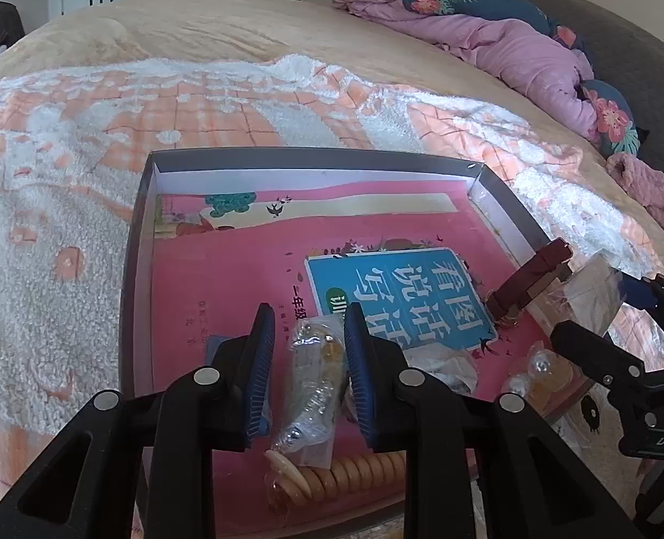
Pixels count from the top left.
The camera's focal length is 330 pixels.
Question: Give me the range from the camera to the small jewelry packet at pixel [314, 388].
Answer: It's roughly 0.136 m from the lens.

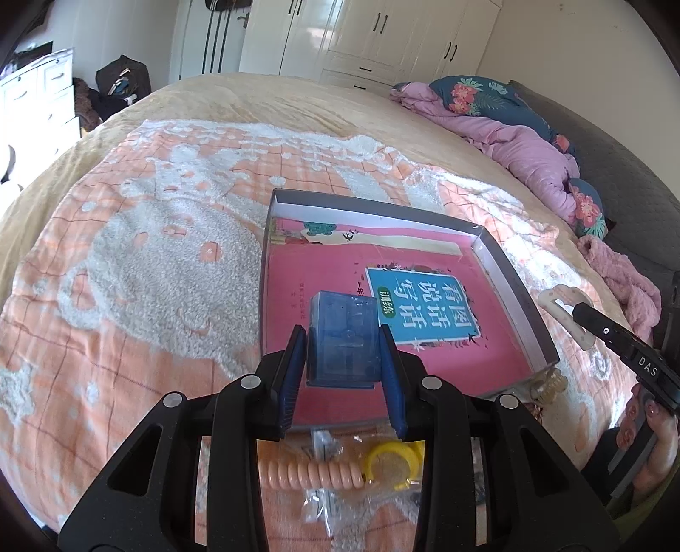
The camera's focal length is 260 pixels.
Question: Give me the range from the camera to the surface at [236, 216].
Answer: It's roughly 0.273 m from the lens.

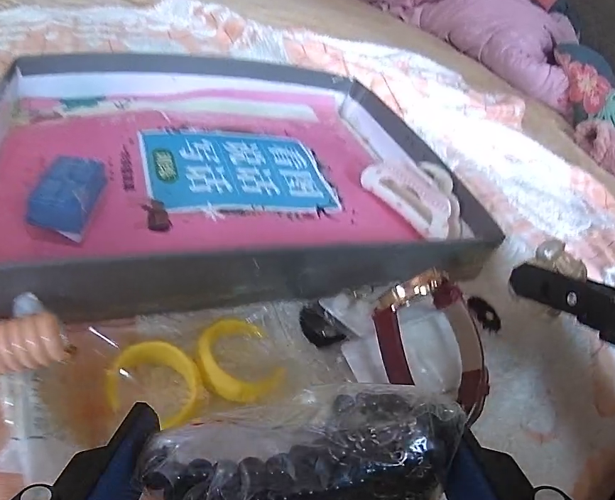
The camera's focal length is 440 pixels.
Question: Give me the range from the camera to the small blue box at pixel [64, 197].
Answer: It's roughly 0.181 m from the lens.

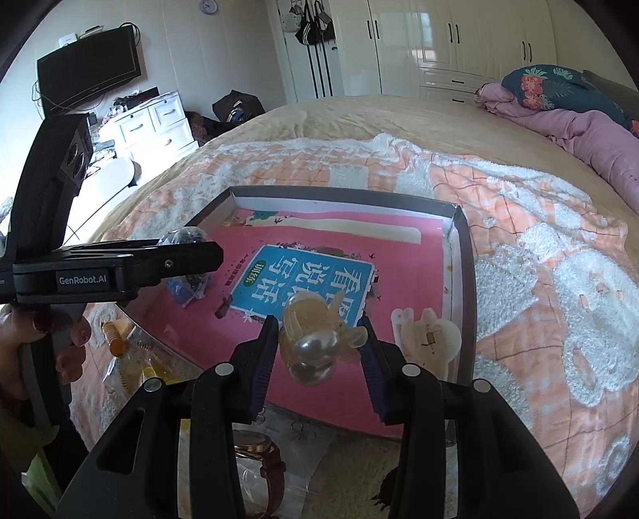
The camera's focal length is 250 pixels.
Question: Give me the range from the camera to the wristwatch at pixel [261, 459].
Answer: It's roughly 0.089 m from the lens.

